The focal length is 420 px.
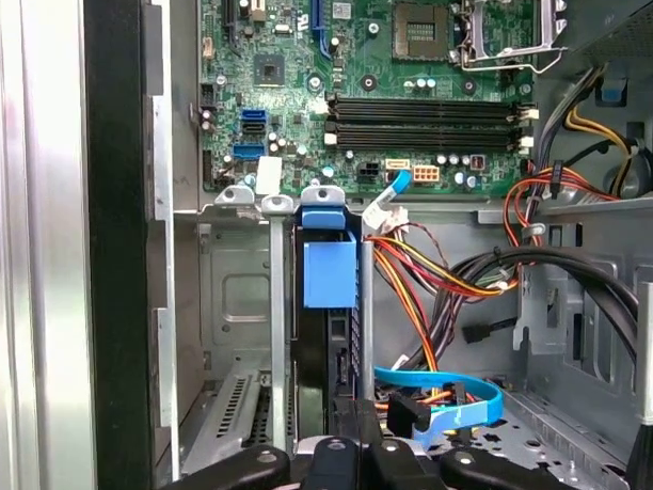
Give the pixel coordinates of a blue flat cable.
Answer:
(492, 406)

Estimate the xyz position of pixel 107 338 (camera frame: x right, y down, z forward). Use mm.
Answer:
(-76, 33, 145)

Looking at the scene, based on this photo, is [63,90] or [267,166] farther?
[63,90]

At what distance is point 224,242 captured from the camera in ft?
1.034

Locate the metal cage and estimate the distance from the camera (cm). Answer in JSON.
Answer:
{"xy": [235, 300], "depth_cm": 31.7}

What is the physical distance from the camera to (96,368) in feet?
0.477

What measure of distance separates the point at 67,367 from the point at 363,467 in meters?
0.287

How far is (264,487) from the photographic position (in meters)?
0.096

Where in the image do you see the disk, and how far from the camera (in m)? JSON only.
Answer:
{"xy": [329, 270], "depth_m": 0.167}

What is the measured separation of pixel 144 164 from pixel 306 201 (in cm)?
5.9

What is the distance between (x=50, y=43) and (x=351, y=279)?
29.9 cm

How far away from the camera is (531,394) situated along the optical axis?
31.3 centimetres

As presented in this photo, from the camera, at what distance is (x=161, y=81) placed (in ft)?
0.496

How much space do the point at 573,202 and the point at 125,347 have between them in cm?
27.9

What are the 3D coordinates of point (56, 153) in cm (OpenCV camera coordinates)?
(-19.9, -6.7, 30.9)

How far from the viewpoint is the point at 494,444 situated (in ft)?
0.781

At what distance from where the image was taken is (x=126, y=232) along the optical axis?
5.73 inches

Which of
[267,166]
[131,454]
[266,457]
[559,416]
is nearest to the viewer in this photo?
[266,457]

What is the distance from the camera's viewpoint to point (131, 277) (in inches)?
5.75

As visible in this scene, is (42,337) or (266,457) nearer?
(266,457)
